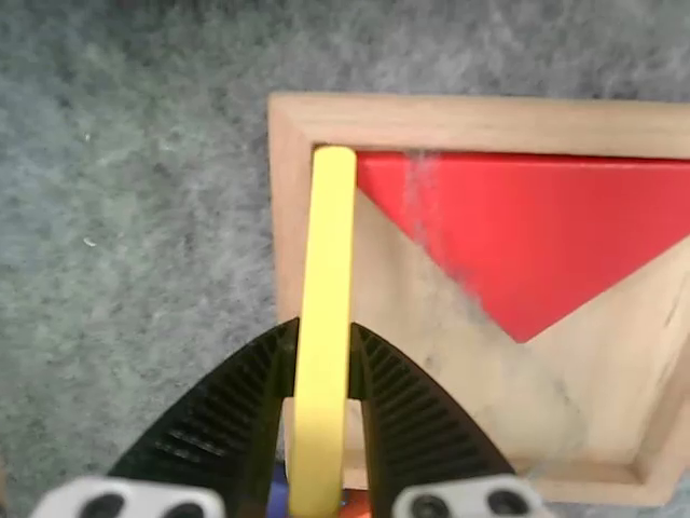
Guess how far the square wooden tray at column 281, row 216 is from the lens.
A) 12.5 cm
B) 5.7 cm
A)
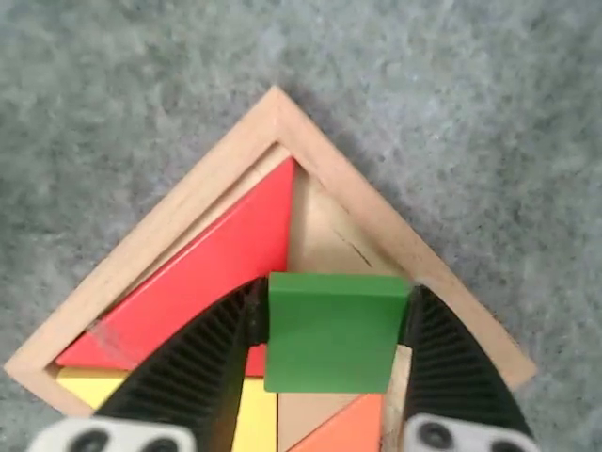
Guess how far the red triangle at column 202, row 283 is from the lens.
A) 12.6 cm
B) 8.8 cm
A)
